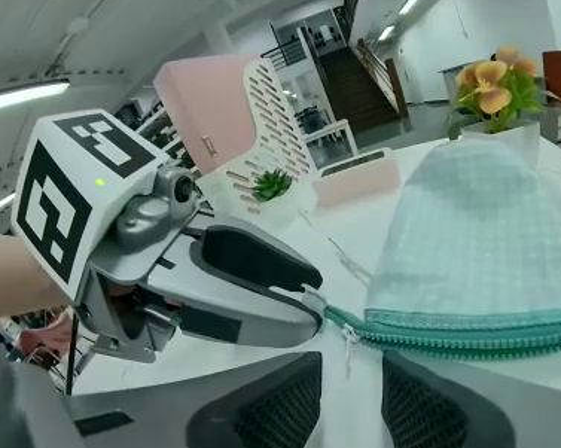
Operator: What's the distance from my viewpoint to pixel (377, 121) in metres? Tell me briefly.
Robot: 3.987 metres or so.
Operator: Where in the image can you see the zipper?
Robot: (476, 334)
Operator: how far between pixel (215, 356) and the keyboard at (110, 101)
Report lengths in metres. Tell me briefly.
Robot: This photo doesn't show any keyboard.
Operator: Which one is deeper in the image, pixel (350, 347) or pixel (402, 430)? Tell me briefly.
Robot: Probably pixel (350, 347).
